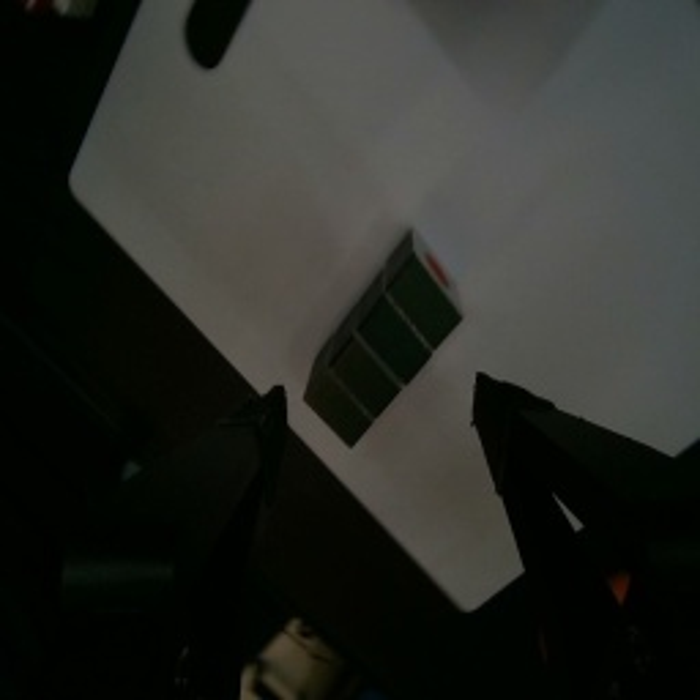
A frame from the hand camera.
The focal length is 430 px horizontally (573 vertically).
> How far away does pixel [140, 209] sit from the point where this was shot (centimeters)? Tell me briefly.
24.1 cm from the camera.
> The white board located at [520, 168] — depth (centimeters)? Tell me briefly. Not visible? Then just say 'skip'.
Depth: 21.7 cm.
